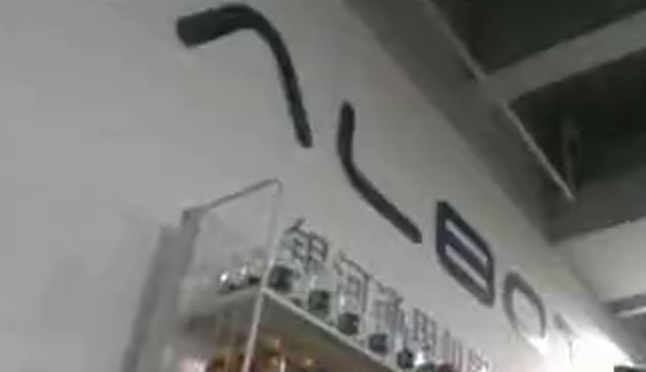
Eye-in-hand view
Q1. What depth would a depth sensor at the camera report for the surface at column 303, row 100? [m] Format: JSON
A1. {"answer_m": 1.63}

Q2. What depth would a depth sensor at the camera report for the surface at column 449, row 227? [m] Format: JSON
A2. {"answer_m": 1.95}

Q3. What depth would a depth sensor at the camera report for the surface at column 576, row 201? [m] Format: JSON
A3. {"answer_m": 2.47}

